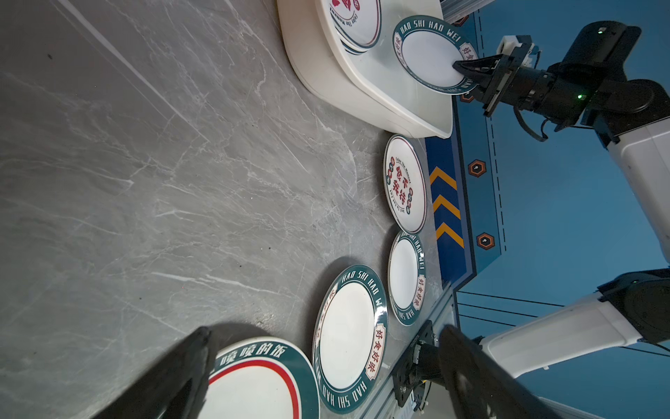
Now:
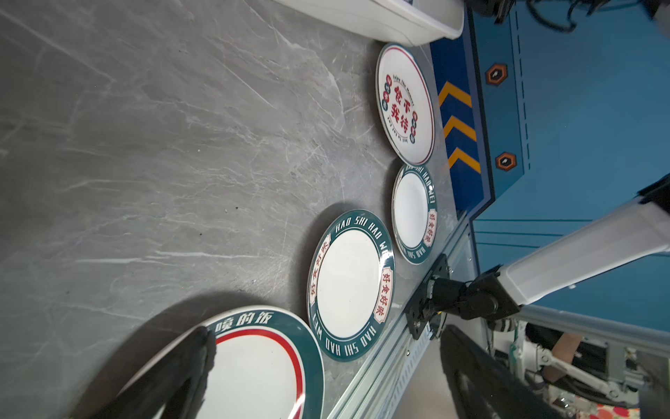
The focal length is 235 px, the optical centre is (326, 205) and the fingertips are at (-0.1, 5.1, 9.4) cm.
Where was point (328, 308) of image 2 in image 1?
[328, 357]
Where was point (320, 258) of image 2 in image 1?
[327, 304]
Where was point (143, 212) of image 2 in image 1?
[205, 241]
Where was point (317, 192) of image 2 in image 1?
[330, 245]
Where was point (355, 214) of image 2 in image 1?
[358, 269]
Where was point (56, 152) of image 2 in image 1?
[161, 187]
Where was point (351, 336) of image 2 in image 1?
[345, 388]
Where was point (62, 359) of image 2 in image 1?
[121, 357]
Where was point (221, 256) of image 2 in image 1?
[251, 287]
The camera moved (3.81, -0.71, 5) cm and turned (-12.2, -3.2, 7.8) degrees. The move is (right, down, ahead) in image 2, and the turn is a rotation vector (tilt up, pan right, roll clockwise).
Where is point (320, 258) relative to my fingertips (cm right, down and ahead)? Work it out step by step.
Same point in image 1: (327, 304)
Lens distortion: small
Corrected for the turn = (327, 304) rotated by (12.2, 3.2, -7.8) degrees = (349, 248)
Shift in x = 349 - 320 = 29 px
Pixels from centre = 349 - 326 = 23 px
Depth = (focal length * move right - pixels from centre * move ahead) / shift = (235 * 3.81 - 23 * 5) / 29 = (895.35 - 115) / 29 = 780.35 / 29 = 26.9 cm
Right of the camera ~ -0.7 cm
Down from the camera ~ 5.6 cm
From the fingertips = (right, down, depth) - fingertips = (-0.7, 5.6, 26.9) - (-0.1, 5.1, 9.4) = (-0.6, 0.5, 17.5) cm
Between the fingers? no
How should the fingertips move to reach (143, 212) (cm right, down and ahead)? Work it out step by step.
Same point in image 1: (205, 241)
Lens distortion: small
Corrected for the turn = (205, 241) rotated by (12.2, 3.2, -7.8) degrees = (225, 205)
Shift in x = 225 - 143 = 82 px
Pixels from centre = 225 - 326 = -101 px
Depth = (focal length * move right - pixels from centre * move ahead) / shift = (235 * 3.81 - (-101) * 5) / 82 = (895.35 - (-505)) / 82 = 1400.35 / 82 = 17.1 cm
Right of the camera = (x - centre x) * depth / focal length = (143 - 326) * 17.1 / 235 = -13.3 cm
Down from the camera = (y - centre y) * depth / focal length = (212 - 205) * 17.1 / 235 = 0.5 cm
From the fingertips = (right, down, depth) - fingertips = (-13.3, 0.5, 17.1) - (-0.1, 5.1, 9.4) = (-13.2, -4.6, 7.7) cm
Between the fingers? no
